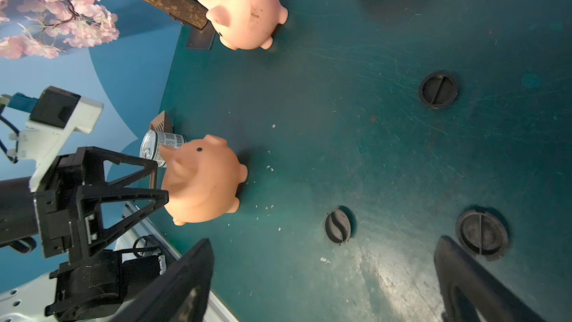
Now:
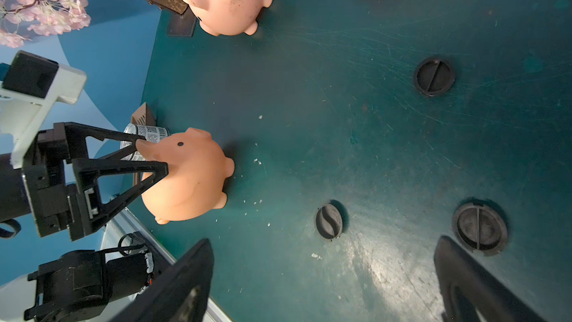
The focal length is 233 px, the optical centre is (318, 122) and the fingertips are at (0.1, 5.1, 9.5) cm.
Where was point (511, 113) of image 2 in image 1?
[511, 125]
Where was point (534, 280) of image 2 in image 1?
[535, 284]
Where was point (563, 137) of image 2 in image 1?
[559, 149]
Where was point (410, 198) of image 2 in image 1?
[416, 205]
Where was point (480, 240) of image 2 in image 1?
[482, 246]
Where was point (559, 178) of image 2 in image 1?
[556, 187]
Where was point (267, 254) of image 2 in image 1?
[277, 258]
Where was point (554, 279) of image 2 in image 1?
[553, 284]
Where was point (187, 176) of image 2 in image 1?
[204, 180]
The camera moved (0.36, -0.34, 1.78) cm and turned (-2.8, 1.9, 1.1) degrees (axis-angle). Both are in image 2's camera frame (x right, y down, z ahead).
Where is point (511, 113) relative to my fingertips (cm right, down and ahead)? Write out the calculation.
In image 1: (511, 125)
Lens distortion: small
Corrected for the turn = (511, 125) rotated by (2.8, -1.9, -1.1) degrees = (498, 110)
Shift in x = 498 - 511 = -13 px
Pixels from centre = 498 - 318 = 180 px
Depth = (focal length * move right - pixels from centre * move ahead) / shift = (233 * 0.36 - 180 * 1.78) / (-13) = (83.88 - 320.4) / (-13) = -236.52 / (-13) = 18.2 cm
Right of the camera ~ 15.2 cm
Down from the camera ~ -0.6 cm
From the fingertips = (right, down, depth) - fingertips = (15.2, -0.6, 18.2) - (0.1, 5.1, 9.5) = (15.1, -5.7, 8.7) cm
Between the fingers? no
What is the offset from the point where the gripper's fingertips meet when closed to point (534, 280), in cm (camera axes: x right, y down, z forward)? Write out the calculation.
In image 1: (535, 284)
Lens distortion: small
Corrected for the turn = (535, 284) rotated by (2.8, -1.9, -1.1) degrees = (517, 259)
Shift in y = 259 - 280 = -21 px
Pixels from centre = 259 - 122 = 137 px
Depth = (focal length * move down - pixels from centre * move ahead) / shift = (233 * (-0.34) - 137 * 1.78) / (-21) = (-79.22 - 243.86) / (-21) = -323.08 / (-21) = 15.4 cm
Right of the camera ~ 14.4 cm
Down from the camera ~ 9.8 cm
From the fingertips = (right, down, depth) - fingertips = (14.4, 9.8, 15.4) - (0.1, 5.1, 9.5) = (14.3, 4.7, 5.9) cm
Between the fingers? no
